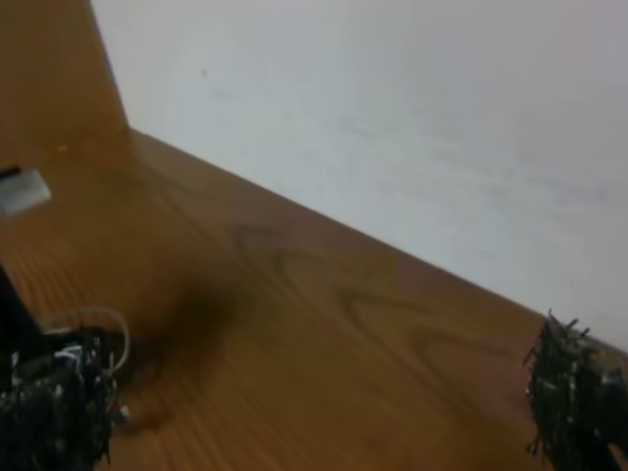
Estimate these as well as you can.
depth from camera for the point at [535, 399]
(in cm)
It's 9.5 cm away.
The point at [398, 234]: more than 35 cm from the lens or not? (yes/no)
Yes.
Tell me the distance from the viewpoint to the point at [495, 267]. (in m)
Looks like 0.440 m.
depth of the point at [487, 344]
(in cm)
It's roughly 40.3 cm from the lens.
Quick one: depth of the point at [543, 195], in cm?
37.0 cm.
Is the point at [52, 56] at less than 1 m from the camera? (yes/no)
Yes.
